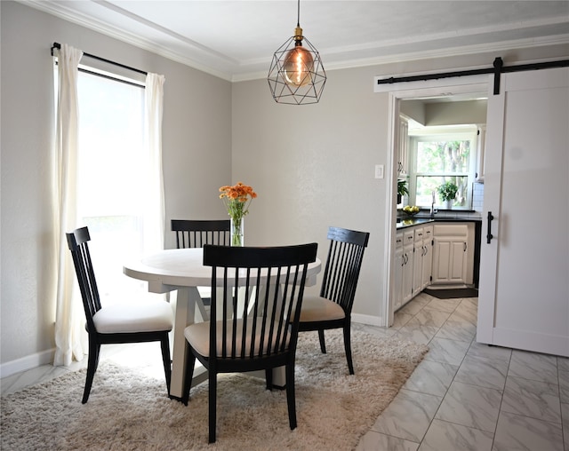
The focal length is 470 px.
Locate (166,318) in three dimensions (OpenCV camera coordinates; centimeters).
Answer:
(-67, 53, 265)

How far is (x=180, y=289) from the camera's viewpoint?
259cm

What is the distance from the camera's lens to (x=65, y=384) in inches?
110

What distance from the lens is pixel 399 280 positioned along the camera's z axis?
15.1 ft

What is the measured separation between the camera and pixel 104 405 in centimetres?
254

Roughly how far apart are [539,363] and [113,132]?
3.57 meters

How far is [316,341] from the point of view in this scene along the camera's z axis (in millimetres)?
3678

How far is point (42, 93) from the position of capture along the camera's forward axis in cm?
303

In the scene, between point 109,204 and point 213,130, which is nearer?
point 109,204

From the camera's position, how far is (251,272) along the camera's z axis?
2.63 metres

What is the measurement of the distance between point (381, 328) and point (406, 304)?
928mm

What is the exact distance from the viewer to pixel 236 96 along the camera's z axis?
4.93 meters

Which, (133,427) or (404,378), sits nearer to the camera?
(133,427)

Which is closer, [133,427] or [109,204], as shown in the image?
[133,427]

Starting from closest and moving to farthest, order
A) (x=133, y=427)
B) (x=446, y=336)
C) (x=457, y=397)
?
(x=133, y=427) → (x=457, y=397) → (x=446, y=336)

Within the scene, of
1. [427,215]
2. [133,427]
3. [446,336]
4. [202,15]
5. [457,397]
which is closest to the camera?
[133,427]

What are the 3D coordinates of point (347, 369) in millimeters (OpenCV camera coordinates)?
(415, 957, 3098)

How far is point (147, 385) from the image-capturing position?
2.80 m

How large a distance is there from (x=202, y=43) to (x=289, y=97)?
3.45ft

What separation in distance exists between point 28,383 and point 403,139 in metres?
4.83

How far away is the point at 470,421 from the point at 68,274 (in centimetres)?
264

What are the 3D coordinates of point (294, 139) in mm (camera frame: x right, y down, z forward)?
(101, -848, 4621)

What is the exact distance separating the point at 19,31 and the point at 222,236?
2238mm
